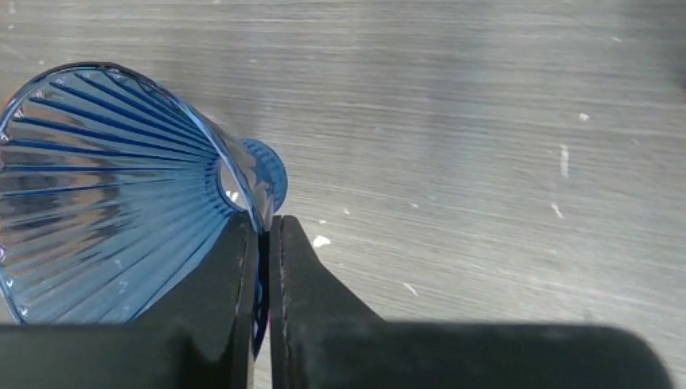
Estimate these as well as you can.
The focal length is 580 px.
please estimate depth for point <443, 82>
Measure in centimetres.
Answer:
34.5 centimetres
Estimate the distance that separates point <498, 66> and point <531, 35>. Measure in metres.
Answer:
0.023 metres
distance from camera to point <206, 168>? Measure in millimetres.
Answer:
191 millimetres
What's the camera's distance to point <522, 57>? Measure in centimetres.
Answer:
32.6 centimetres
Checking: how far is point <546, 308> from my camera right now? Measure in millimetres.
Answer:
335 millimetres
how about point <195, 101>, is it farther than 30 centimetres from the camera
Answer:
yes
